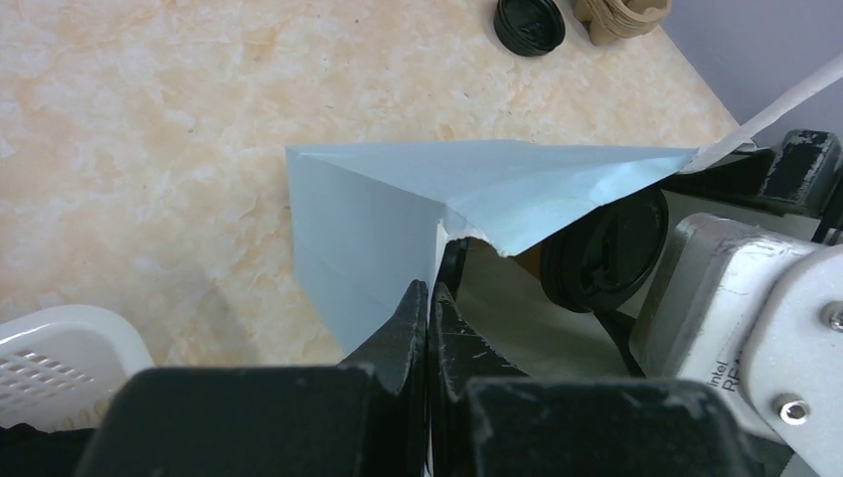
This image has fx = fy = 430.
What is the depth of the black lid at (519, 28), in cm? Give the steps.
Real span ~ 9.1 cm
Opposite edges: (494, 28), (564, 28)
Apparent span = 564 - 494 = 70 px
Depth = focal length * real span / apparent span = 430 * 9.1 / 70 = 55.9 cm
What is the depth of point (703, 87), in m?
0.635
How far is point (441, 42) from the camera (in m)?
0.502
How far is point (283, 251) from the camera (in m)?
0.379
